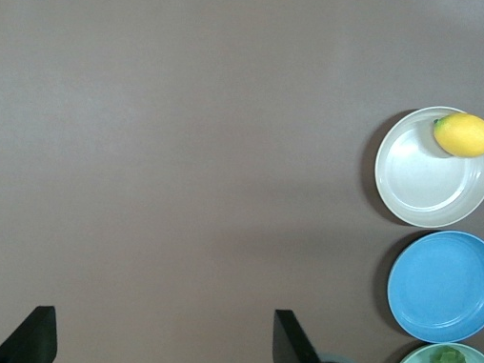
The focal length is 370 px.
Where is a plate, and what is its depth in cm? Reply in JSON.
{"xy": [430, 188], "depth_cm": 61.3}
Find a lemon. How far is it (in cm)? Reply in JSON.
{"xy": [462, 133], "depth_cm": 55.5}
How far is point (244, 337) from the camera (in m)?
0.643
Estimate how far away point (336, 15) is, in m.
0.591
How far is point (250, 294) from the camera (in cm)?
63.6
